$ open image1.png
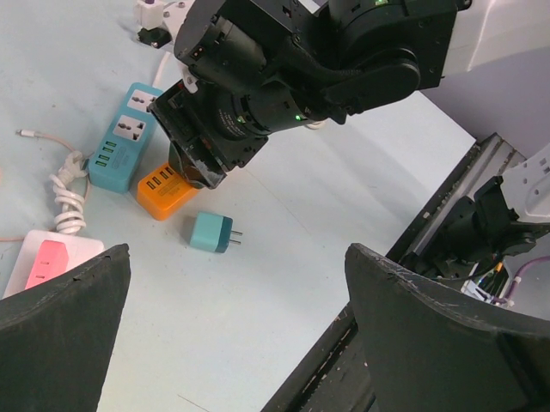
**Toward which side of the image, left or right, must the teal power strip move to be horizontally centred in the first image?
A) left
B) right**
B

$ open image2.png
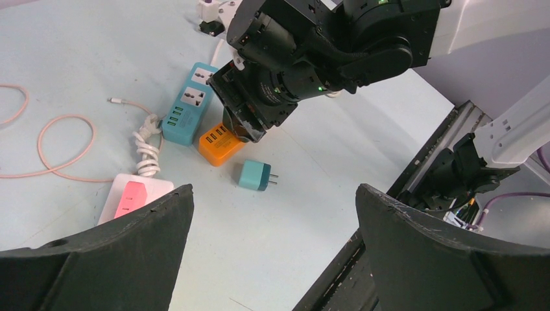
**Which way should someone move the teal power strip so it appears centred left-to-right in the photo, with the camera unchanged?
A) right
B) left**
A

